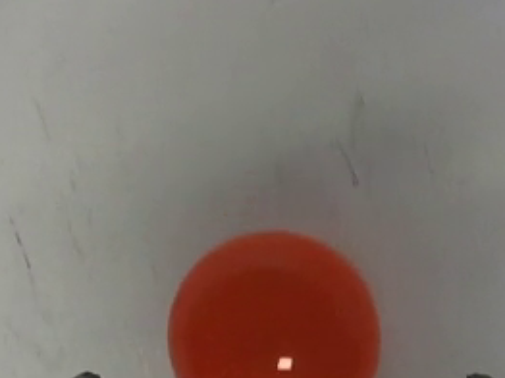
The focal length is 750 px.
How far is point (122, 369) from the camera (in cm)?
19.5
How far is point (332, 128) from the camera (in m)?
0.176
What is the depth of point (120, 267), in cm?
19.1
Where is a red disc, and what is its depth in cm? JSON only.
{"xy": [274, 317], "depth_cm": 16.4}
